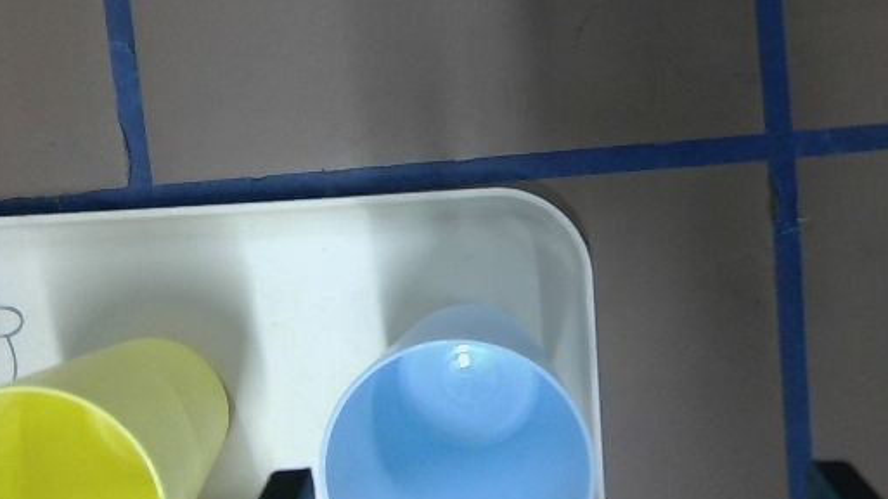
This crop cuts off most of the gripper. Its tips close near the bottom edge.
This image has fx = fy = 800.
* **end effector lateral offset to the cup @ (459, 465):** 1.0 inches to the left
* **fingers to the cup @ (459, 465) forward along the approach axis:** 4.8 inches
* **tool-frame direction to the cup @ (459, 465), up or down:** down
